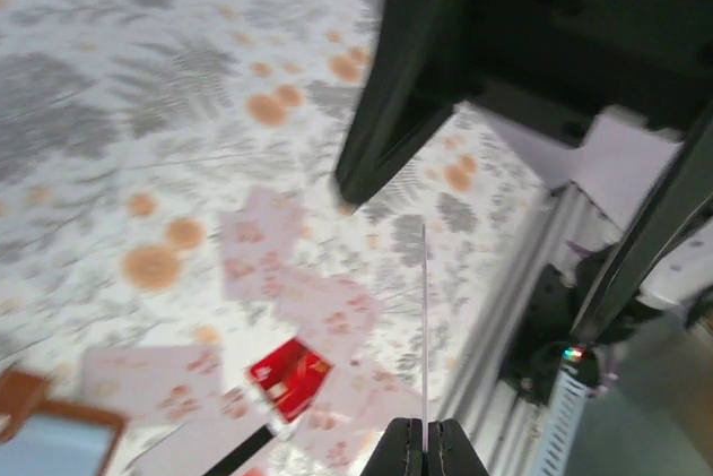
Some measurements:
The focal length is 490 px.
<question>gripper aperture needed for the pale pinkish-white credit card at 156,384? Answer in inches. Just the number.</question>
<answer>2.1</answer>
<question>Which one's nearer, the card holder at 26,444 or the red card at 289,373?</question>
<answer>card holder</answer>
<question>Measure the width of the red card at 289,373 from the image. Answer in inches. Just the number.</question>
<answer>2.1</answer>
